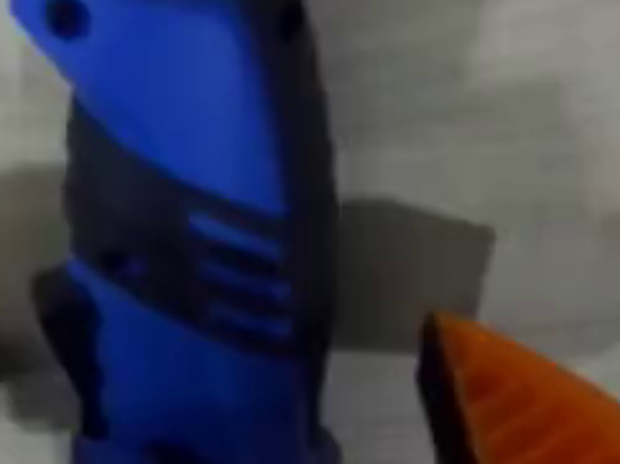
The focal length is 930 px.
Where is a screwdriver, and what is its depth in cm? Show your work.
Location: (190, 337)
Edge pixels: (48, 337), (335, 316)
Apparent size = sqrt((335 - 48)**2 + (337 - 316)**2) = 288 px
True size ~ 5.2 cm
Depth = focal length * true size / apparent size = 930 * 5.2 / 288 = 16.8 cm
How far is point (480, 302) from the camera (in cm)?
20.6
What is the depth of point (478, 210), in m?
0.19
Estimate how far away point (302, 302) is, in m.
0.16
